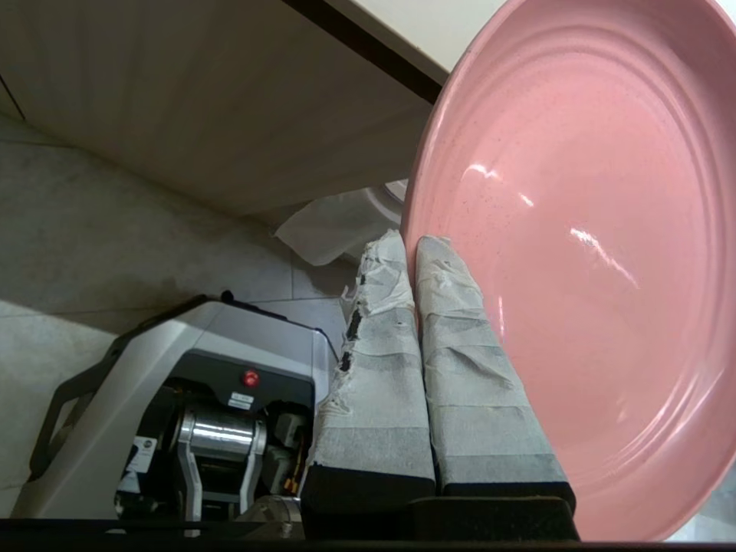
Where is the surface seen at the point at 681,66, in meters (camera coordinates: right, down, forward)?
(0.117, -0.078, 0.185)

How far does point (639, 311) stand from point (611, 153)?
0.063 m

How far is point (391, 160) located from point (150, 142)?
1.360ft

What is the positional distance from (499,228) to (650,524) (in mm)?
119

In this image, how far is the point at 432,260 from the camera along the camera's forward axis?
12.3cm

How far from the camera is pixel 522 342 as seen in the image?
17.7cm

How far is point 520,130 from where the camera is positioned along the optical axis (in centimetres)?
17.2

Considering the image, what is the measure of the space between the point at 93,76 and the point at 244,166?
0.194 meters

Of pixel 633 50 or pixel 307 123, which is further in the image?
pixel 307 123

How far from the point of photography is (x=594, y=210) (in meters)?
0.187

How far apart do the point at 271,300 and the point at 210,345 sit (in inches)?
12.36

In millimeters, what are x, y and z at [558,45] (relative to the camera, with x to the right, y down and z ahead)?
(65, -79, 170)

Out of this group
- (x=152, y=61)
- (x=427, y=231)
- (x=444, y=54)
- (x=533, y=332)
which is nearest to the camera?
(x=427, y=231)

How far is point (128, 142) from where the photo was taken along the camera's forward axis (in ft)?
2.431

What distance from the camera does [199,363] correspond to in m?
0.861

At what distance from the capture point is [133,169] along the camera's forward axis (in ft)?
3.218

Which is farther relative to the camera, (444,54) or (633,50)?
(444,54)

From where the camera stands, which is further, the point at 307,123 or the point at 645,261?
the point at 307,123

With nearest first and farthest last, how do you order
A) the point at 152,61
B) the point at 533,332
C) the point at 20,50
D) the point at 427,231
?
1. the point at 427,231
2. the point at 533,332
3. the point at 152,61
4. the point at 20,50

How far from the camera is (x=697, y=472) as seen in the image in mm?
188

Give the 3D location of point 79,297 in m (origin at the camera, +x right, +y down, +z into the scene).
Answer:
(-0.575, 0.042, 0.984)

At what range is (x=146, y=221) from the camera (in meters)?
1.036

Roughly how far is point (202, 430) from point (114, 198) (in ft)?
1.638
